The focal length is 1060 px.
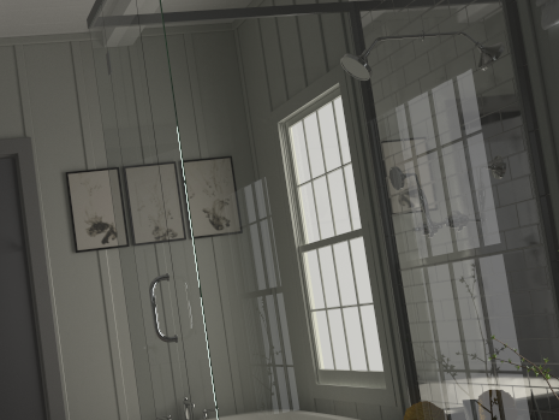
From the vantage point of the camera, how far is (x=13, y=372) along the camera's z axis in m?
6.99

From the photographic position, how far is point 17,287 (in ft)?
23.2

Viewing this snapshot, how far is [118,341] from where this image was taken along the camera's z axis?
19.5 ft

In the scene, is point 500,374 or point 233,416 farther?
point 500,374

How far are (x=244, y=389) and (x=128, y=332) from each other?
290cm

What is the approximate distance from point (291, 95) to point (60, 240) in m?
2.91

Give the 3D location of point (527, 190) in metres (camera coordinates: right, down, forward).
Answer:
(0.81, -0.06, 3.56)

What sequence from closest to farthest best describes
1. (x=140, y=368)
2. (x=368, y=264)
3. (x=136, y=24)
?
(x=368, y=264) → (x=136, y=24) → (x=140, y=368)

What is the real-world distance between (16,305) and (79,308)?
1335 millimetres

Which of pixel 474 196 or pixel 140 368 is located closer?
pixel 474 196

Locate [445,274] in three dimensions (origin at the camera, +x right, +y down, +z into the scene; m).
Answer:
(0.52, 0.21, 3.43)

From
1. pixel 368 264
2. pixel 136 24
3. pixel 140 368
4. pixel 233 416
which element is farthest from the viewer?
pixel 140 368

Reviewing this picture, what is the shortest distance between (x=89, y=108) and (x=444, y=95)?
3.03 metres

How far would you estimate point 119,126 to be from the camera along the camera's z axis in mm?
4028

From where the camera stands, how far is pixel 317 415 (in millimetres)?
3230

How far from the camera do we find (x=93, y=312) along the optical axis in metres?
5.91

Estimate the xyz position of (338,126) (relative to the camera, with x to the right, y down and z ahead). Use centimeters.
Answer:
(18, -26, 338)

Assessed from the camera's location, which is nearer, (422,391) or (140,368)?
(422,391)

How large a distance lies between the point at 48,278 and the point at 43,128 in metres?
0.86

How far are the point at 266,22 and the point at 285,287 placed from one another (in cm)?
83

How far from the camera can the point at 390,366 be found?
3327mm

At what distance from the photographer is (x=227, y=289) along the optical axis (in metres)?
3.19

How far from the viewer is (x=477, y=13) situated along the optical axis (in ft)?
11.8
